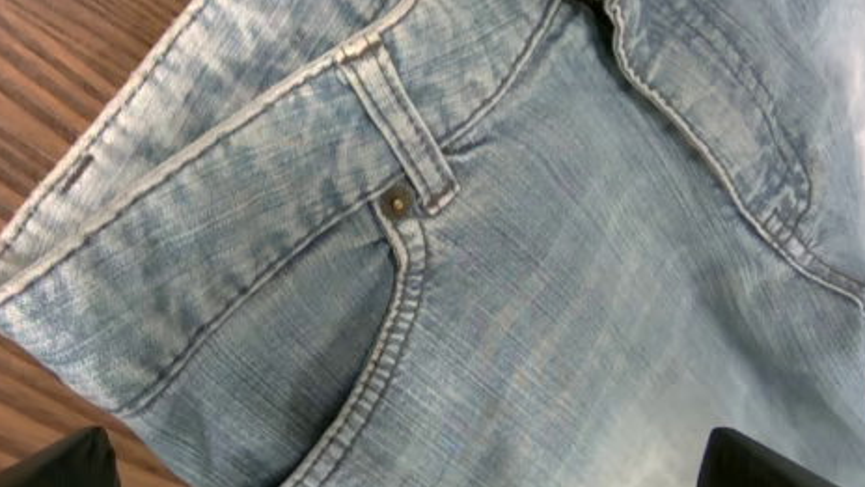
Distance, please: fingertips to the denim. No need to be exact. 7 in
